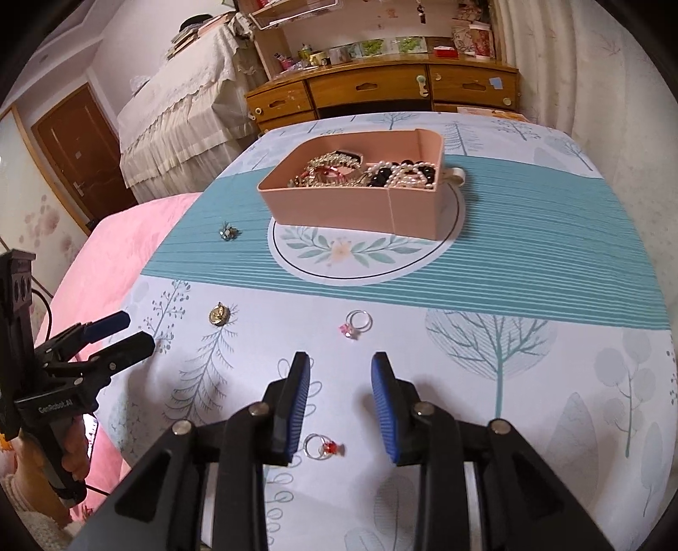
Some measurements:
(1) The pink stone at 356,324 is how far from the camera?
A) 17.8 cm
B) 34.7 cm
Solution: A
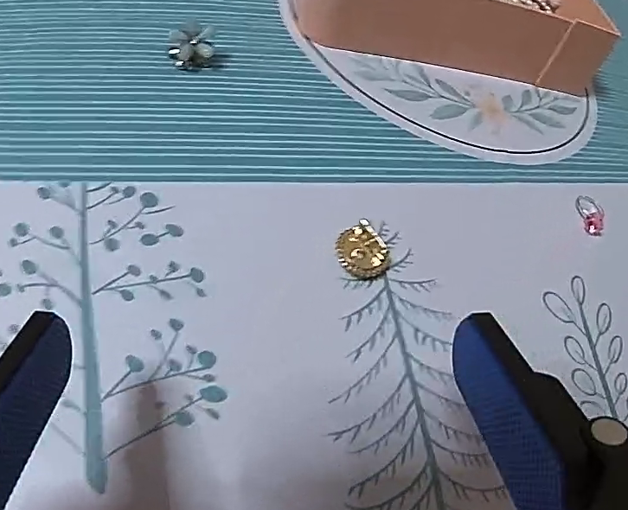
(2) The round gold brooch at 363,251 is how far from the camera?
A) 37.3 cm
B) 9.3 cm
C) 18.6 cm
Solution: C
